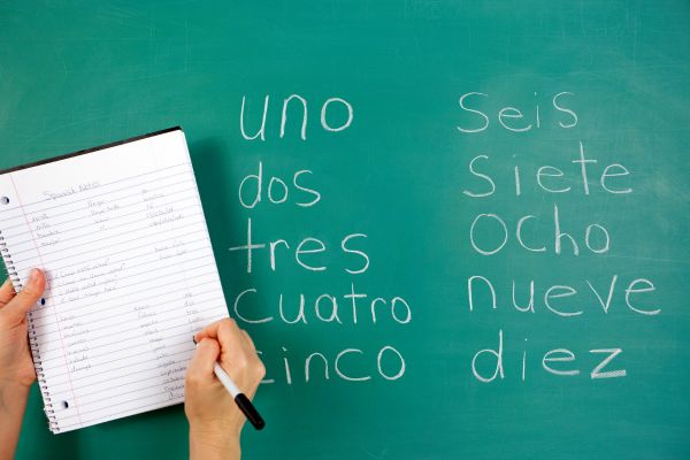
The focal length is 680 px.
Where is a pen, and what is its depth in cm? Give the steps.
Pixel: (238, 397)
Edge pixels: (192, 337), (262, 428)
Span in the image = sqrt((262 - 192)^2 + (428 - 337)^2) = 115 px
Real span: about 12.3 cm
Distance = focal length * real span / span in the image = 680 * 12.3 / 115 = 72.7 cm
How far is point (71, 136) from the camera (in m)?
0.924
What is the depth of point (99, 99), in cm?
92.6
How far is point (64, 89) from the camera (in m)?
0.929
